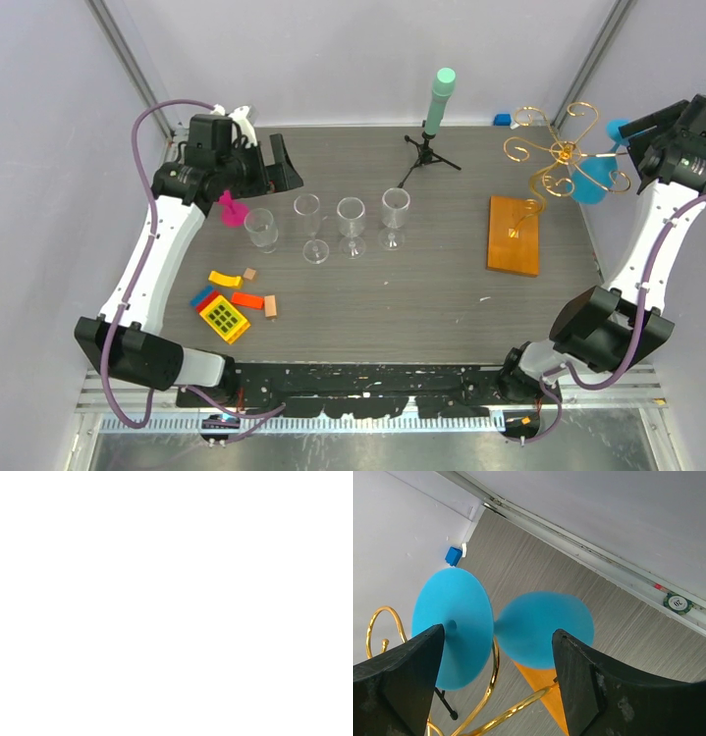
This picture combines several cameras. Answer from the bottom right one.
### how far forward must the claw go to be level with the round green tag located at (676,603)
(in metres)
About 0.169 m

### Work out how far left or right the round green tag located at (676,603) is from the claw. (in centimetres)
29.3 cm right

